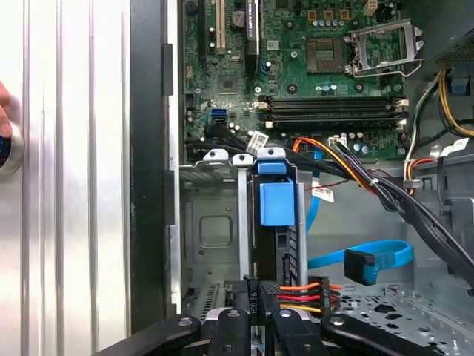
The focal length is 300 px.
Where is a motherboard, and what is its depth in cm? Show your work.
Pixel: (267, 70)
Opposite edges: (184, 79), (403, 79)
Apparent size = 403 − 184 = 219 px
Actual size ≈ 24.4 cm
Depth = focal length × actual size ÷ apparent size = 300 × 24.4 ÷ 219 = 33.4 cm
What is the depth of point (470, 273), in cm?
20.5
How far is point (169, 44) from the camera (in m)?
0.17
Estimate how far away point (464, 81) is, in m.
0.34
